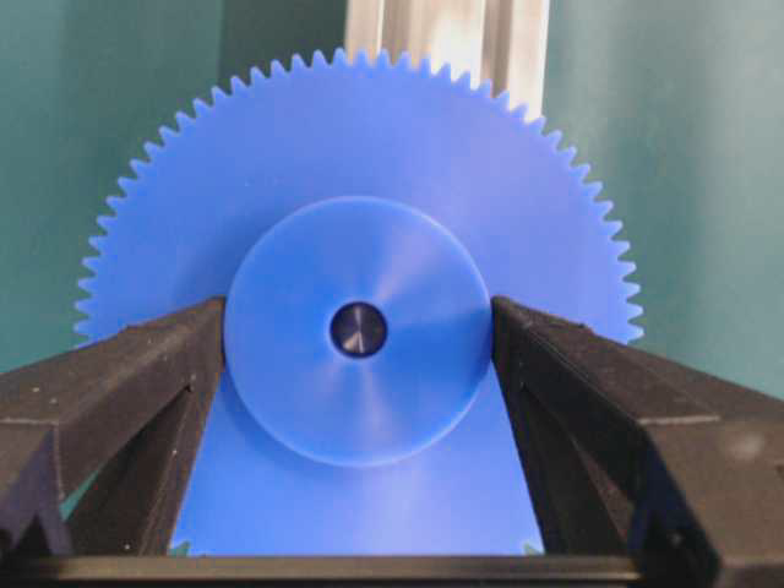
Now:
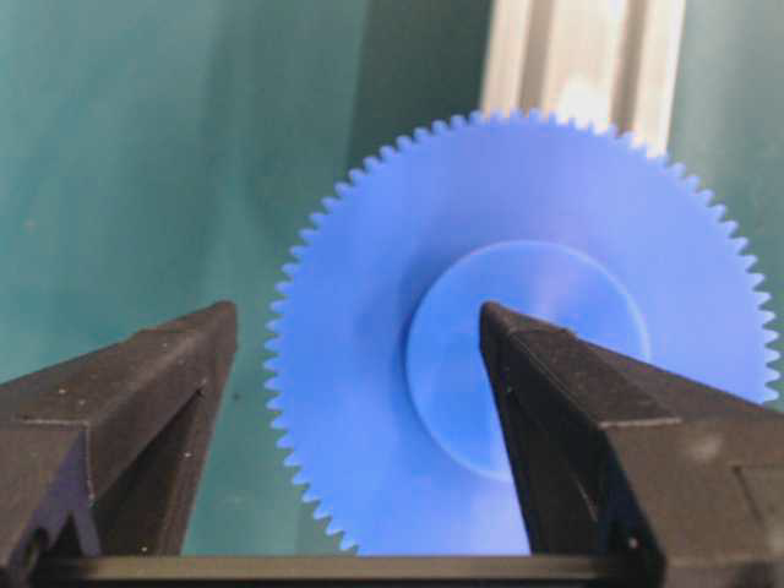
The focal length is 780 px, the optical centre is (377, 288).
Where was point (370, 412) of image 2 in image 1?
hidden
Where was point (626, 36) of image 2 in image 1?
out of view
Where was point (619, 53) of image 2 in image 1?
out of view
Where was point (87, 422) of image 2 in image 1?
on the gripper
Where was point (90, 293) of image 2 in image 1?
out of view
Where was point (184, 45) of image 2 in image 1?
out of view
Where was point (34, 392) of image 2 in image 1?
on the gripper
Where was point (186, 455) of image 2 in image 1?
on the gripper
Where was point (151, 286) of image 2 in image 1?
out of view
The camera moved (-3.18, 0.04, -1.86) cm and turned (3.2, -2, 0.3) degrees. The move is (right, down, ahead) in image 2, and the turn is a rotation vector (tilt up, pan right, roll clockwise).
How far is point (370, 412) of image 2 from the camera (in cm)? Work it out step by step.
Match in image 1: hidden, so can't triangulate
Estimated depth ≈ 18.5 cm
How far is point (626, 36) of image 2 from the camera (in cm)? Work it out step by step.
Match in image 1: out of view, so can't triangulate
Estimated depth ≈ 21.6 cm
